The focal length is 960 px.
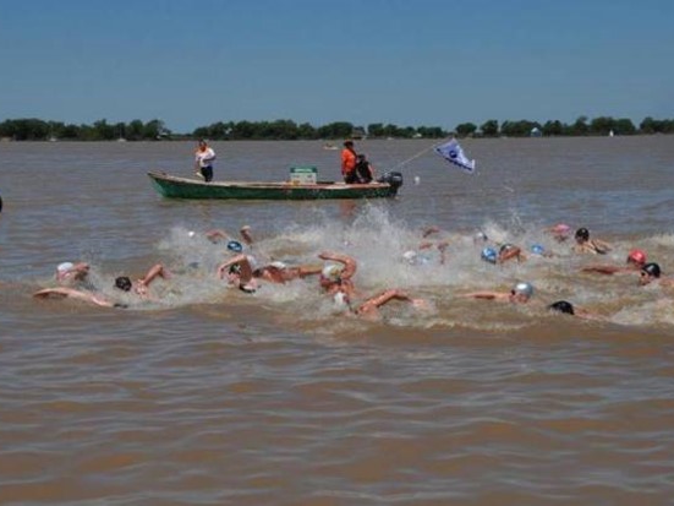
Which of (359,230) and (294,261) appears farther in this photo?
(359,230)

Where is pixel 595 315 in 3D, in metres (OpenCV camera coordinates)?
(2.89, 0.70, 10.77)

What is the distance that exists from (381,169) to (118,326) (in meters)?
42.2

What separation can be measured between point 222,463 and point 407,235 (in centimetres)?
1283

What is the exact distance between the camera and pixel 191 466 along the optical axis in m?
6.09

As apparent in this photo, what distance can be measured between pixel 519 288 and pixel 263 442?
5570 millimetres

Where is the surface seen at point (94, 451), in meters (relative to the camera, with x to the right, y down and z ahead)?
(-1.61, 1.32, 6.33)

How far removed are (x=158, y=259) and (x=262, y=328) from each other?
640cm

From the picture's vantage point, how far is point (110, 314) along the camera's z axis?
36.2ft

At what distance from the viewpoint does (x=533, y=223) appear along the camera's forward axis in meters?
22.1

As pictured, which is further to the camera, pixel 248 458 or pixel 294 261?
pixel 294 261

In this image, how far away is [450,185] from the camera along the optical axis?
119 ft

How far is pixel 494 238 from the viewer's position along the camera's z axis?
19.0 metres

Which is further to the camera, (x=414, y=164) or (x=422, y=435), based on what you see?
(x=414, y=164)

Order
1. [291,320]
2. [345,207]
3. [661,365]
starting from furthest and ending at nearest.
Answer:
[345,207] → [291,320] → [661,365]

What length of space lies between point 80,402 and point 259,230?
44.4 feet

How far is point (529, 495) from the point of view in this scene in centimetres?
556

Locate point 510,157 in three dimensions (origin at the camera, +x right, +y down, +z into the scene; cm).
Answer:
(1157, -636, 6393)

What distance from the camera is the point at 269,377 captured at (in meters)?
8.18

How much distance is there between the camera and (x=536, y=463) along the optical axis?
606cm

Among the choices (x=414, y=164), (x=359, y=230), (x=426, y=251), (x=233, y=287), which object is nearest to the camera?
(x=233, y=287)

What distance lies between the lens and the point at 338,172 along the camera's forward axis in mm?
46350

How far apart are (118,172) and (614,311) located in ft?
121
